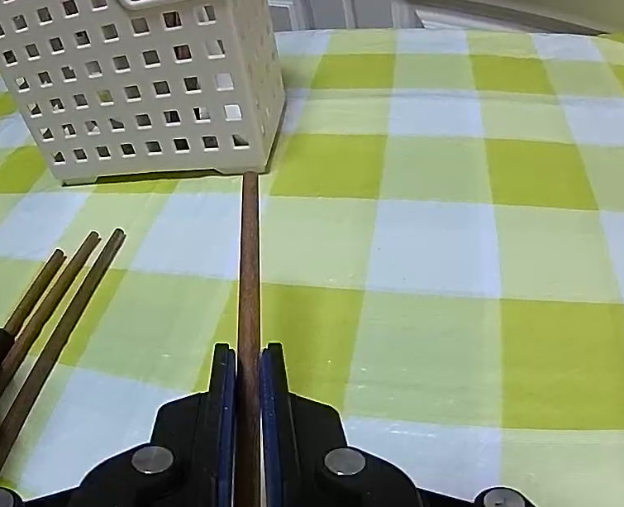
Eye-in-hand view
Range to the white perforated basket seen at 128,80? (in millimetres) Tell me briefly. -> Maybe 236 millimeters.
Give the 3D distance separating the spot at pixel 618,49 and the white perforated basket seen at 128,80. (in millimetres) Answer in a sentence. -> It's about 377 millimeters.
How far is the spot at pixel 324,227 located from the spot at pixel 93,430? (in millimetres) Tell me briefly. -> Approximately 136 millimeters.
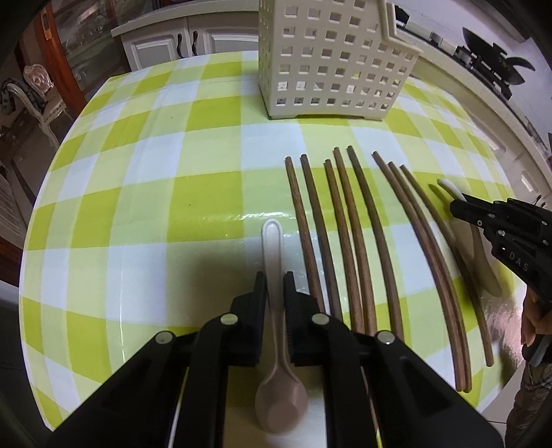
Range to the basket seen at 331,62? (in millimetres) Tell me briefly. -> Maybe 136 millimeters.
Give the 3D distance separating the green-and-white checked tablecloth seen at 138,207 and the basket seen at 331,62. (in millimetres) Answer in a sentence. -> It's about 201 millimeters.
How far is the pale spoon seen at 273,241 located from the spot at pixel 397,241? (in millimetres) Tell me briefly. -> Approximately 99 millimeters.
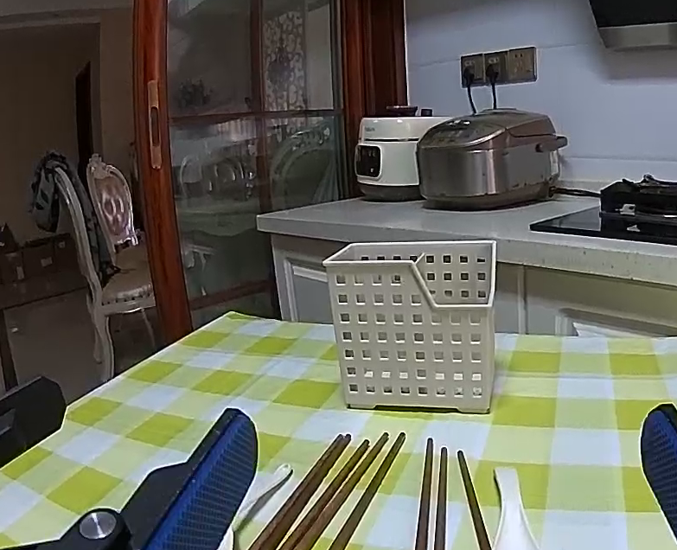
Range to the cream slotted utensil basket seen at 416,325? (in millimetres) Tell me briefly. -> Maybe 466 millimeters.
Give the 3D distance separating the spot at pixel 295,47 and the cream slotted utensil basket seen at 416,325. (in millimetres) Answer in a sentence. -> It's about 1348 millimeters.
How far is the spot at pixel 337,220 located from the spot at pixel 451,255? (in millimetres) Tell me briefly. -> Approximately 657 millimeters.
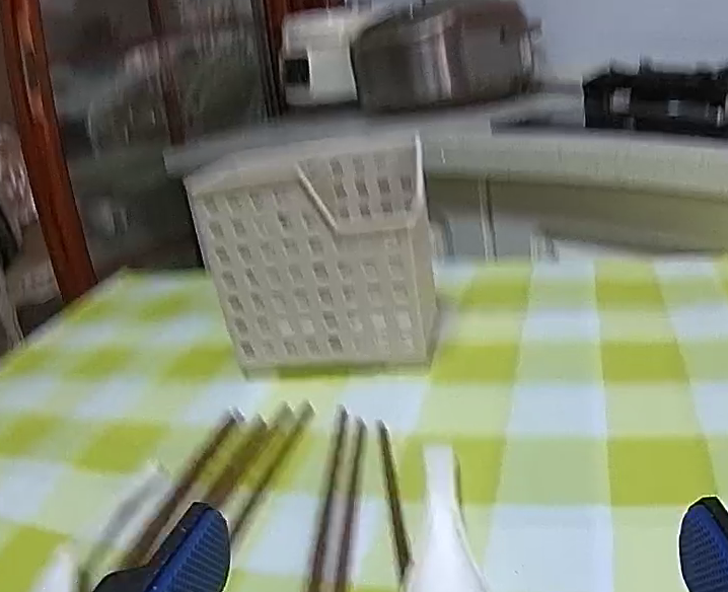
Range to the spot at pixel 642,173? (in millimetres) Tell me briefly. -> Maybe 577 millimeters.
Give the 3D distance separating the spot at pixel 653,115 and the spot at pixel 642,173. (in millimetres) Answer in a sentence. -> It's about 230 millimeters.
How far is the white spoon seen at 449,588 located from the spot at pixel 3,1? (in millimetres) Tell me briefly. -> Approximately 1357 millimeters.
